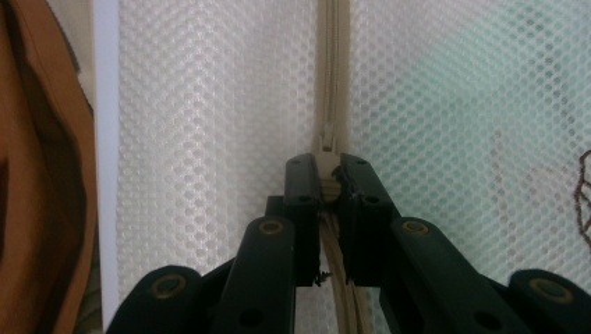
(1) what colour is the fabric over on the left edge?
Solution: orangey brown
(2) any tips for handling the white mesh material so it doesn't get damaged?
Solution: handle it gently and keep it flat so the mesh doesn't snag or tear.
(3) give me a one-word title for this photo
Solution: gripping
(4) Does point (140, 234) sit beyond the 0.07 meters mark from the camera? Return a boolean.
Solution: True
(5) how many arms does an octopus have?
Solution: an octopus has eight arms.
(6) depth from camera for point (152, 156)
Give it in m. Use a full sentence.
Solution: Point (152, 156) has a depth from the camera of 0.114 meters.
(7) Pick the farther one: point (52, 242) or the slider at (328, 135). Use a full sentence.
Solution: Checking point (52, 242) against the slider at (328, 135), the farther from the camera turns out to be point (52, 242).
